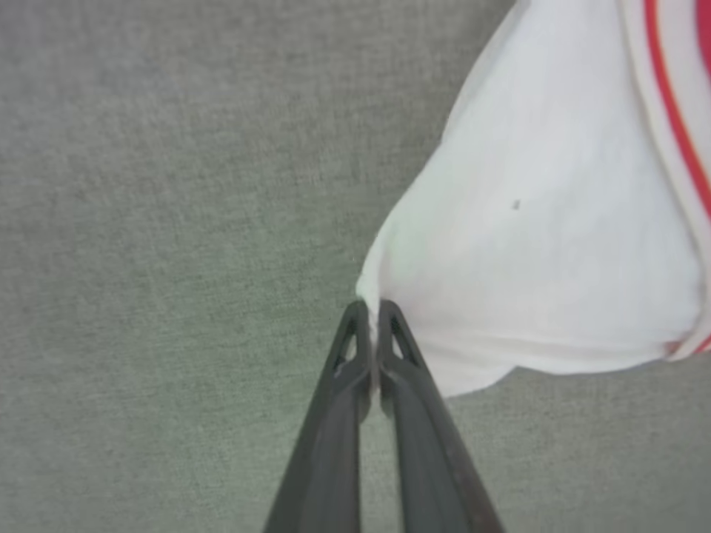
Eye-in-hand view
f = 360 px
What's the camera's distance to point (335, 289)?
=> The depth is 13.1 centimeters.
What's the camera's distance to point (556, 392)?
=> The depth is 14.0 centimeters.
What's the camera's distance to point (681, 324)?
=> The depth is 12.6 centimeters.
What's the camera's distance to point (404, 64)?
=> The depth is 11.8 centimeters.
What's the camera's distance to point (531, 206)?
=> The depth is 11.0 centimeters.
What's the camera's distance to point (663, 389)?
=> The depth is 13.8 centimeters.
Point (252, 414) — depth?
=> It's about 14.4 centimeters away.
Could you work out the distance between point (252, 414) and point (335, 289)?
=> About 6.1 centimeters.
